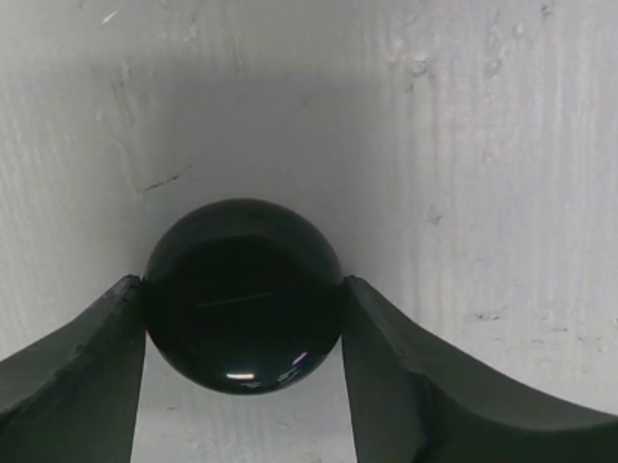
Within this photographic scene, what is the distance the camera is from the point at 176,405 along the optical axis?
0.16 meters

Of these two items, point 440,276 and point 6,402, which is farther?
point 440,276

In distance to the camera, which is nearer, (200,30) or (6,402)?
(6,402)

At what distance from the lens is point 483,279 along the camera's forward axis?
154mm

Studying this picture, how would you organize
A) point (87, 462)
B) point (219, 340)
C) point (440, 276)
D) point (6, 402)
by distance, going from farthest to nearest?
point (440, 276) > point (219, 340) > point (87, 462) > point (6, 402)

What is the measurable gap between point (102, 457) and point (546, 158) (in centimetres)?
11.8

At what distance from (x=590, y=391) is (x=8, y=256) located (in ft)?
0.53

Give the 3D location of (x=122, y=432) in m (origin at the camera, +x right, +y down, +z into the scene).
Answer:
(-0.037, 0.040, 0.114)

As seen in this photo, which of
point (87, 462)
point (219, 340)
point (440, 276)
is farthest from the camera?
point (440, 276)

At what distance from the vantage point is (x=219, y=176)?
143 mm

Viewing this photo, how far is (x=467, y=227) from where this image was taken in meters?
0.15

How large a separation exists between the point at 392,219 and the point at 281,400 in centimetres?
6.0

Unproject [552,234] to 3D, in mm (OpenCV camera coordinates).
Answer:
(60, 1, 151)

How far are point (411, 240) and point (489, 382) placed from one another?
68mm

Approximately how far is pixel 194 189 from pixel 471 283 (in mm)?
75

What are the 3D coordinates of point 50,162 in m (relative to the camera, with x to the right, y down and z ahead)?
(-0.065, -0.017, 0.141)

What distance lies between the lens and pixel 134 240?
0.15 metres

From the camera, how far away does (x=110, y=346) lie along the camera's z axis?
103 mm

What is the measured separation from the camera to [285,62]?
5.34 inches

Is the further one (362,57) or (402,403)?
(362,57)

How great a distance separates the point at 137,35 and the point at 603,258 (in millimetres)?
127

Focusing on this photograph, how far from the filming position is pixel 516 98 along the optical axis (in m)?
0.14

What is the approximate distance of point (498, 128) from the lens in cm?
14.2
